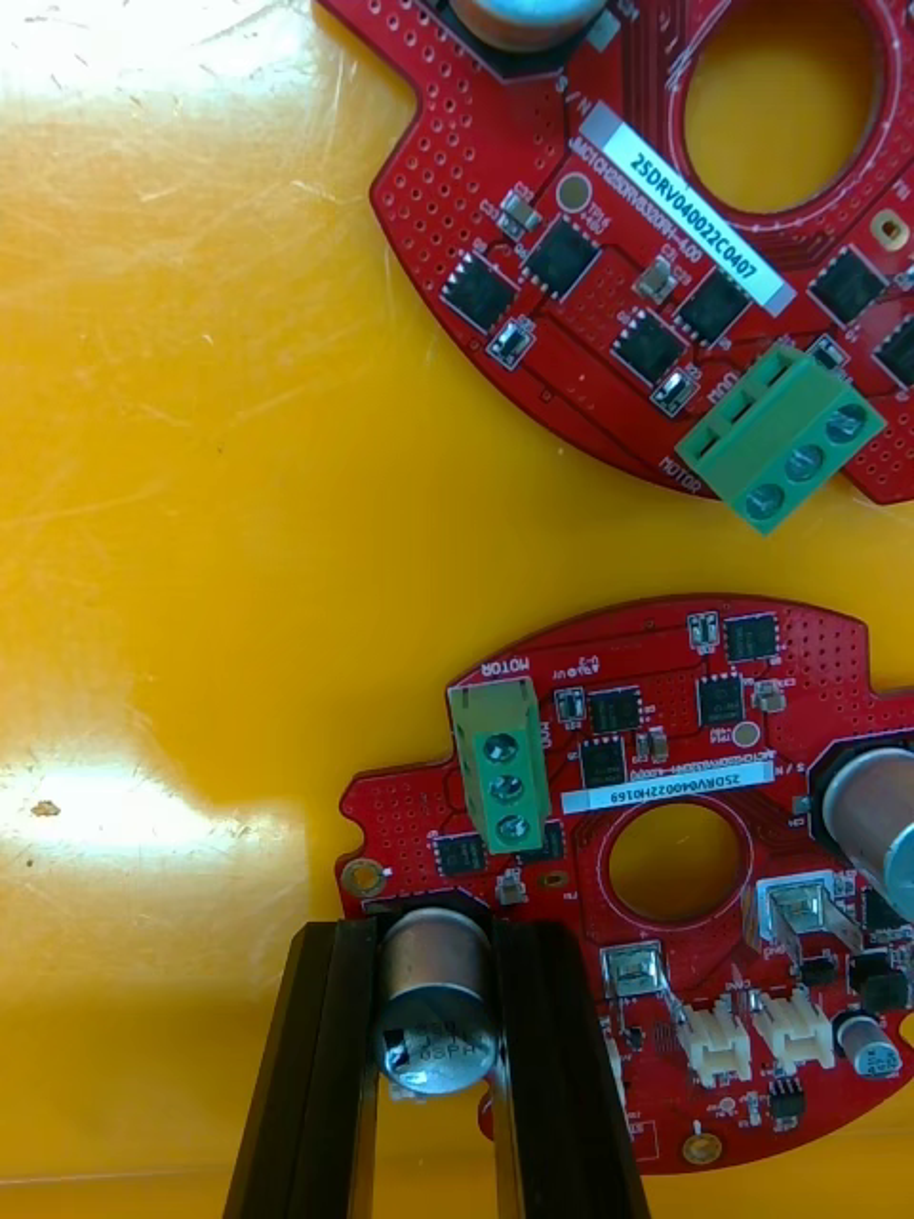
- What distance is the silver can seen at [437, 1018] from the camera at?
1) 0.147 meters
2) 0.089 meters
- 2) 0.089 meters
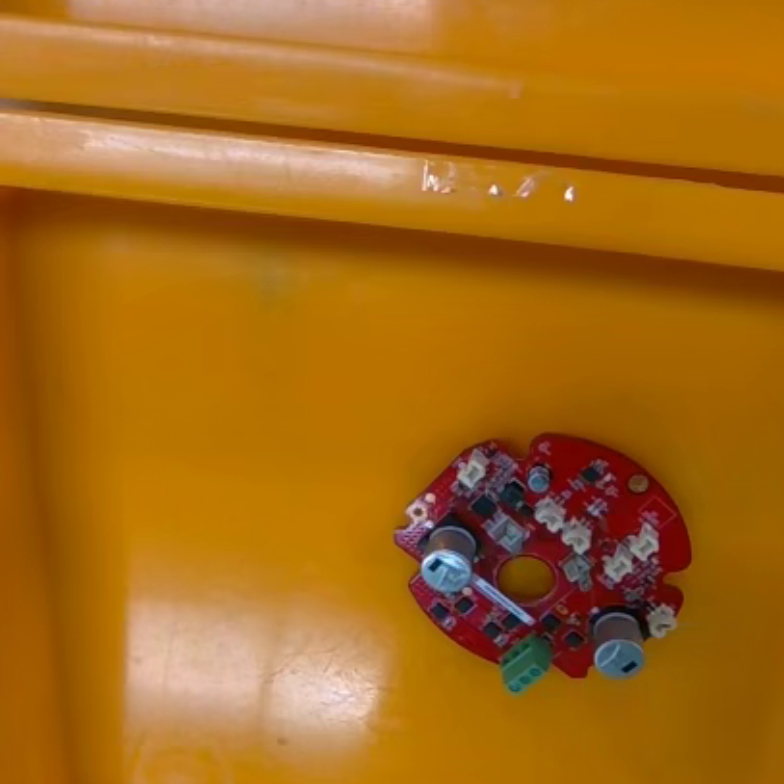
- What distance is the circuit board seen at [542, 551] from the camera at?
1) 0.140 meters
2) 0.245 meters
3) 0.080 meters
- 2) 0.245 meters
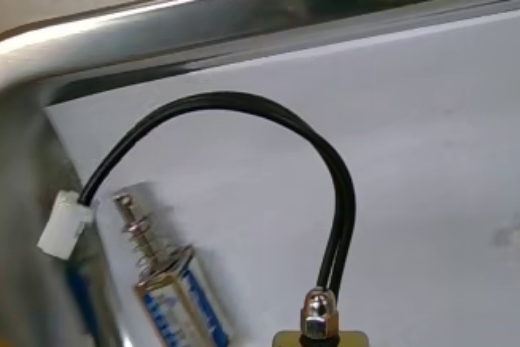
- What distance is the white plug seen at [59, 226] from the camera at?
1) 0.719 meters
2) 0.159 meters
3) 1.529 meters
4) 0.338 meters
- 2) 0.159 meters
